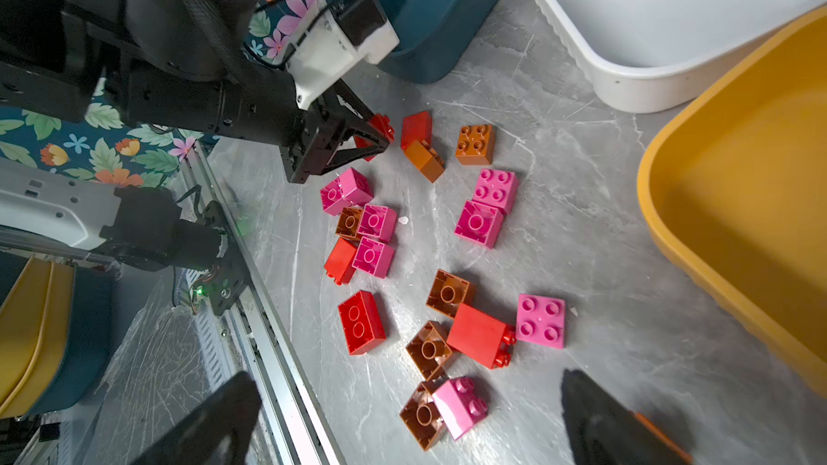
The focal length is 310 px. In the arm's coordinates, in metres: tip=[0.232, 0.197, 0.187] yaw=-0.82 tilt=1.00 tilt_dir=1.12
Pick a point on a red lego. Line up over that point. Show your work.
Red lego: pixel (480, 337)
Going straight down, the gripper lands at: (520, 379)
Offset right in the image ≈ -0.019 m
Offset up in the image ≈ 0.026 m
Image right, in the arm's axes = (cos(yaw), sin(yaw)) = (cos(-0.82), sin(-0.82)) = (0.682, -0.731)
Image up, in the arm's axes = (-sin(yaw), cos(yaw)) = (0.731, 0.682)
Move = offset right × image right + offset up × image up = -0.019 × (0.682, -0.731) + 0.026 × (0.731, 0.682) = (0.006, 0.032) m
Target = tip + move = (0.232, 0.197) + (0.006, 0.032) = (0.238, 0.229) m
Distance to move = √(0.006² + 0.032²) = 0.033 m
Lined up before the move (within 0.02 m)? 0.033 ≥ 0.02, so no
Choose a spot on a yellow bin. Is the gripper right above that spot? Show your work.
Yellow bin: pixel (733, 167)
Going straight down, the gripper lands at: (520, 379)
Offset right in the image ≈ 0.157 m
Offset up in the image ≈ 0.121 m
Image right, in the arm's axes = (cos(yaw), sin(yaw)) = (cos(-0.82), sin(-0.82)) = (0.682, -0.731)
Image up, in the arm's axes = (-sin(yaw), cos(yaw)) = (0.731, 0.682)
Move = offset right × image right + offset up × image up = 0.157 × (0.682, -0.731) + 0.121 × (0.731, 0.682) = (0.196, -0.032) m
Target = tip + move = (0.232, 0.197) + (0.196, -0.032) = (0.428, 0.165) m
Distance to move = √(0.196² + (-0.032)²) = 0.199 m
Lined up (within 0.02 m)? 0.199 ≥ 0.02, so no
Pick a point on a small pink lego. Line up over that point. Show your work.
Small pink lego: pixel (541, 312)
Going straight down, the gripper lands at: (520, 379)
Offset right in the image ≈ 0.025 m
Offset up in the image ≈ 0.041 m
Image right, in the arm's axes = (cos(yaw), sin(yaw)) = (cos(-0.82), sin(-0.82)) = (0.682, -0.731)
Image up, in the arm's axes = (-sin(yaw), cos(yaw)) = (0.731, 0.682)
Move = offset right × image right + offset up × image up = 0.025 × (0.682, -0.731) + 0.041 × (0.731, 0.682) = (0.047, 0.010) m
Target = tip + move = (0.232, 0.197) + (0.047, 0.010) = (0.279, 0.207) m
Distance to move = √(0.047² + 0.010²) = 0.048 m
Lined up before the move (within 0.02 m)? 0.048 ≥ 0.02, so no
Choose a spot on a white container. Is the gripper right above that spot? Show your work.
White container: pixel (660, 14)
Going straight down, the gripper lands at: (520, 379)
Offset right in the image ≈ 0.159 m
Offset up in the image ≈ 0.264 m
Image right, in the arm's axes = (cos(yaw), sin(yaw)) = (cos(-0.82), sin(-0.82)) = (0.682, -0.731)
Image up, in the arm's axes = (-sin(yaw), cos(yaw)) = (0.731, 0.682)
Move = offset right × image right + offset up × image up = 0.159 × (0.682, -0.731) + 0.264 × (0.731, 0.682) = (0.301, 0.064) m
Target = tip + move = (0.232, 0.197) + (0.301, 0.064) = (0.533, 0.261) m
Distance to move = √(0.301² + 0.064²) = 0.308 m
Lined up (within 0.02 m)? 0.308 ≥ 0.02, so no
